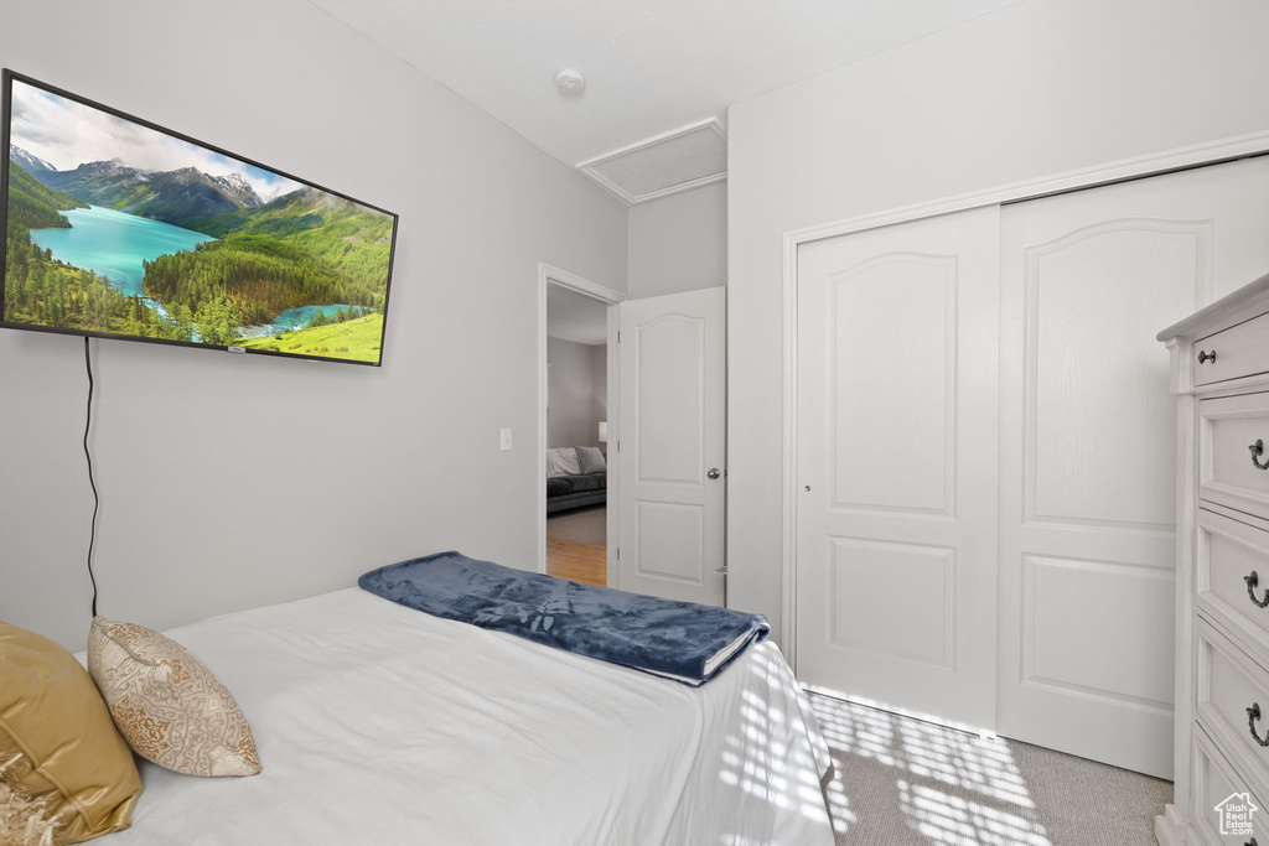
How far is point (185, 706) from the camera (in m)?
0.973
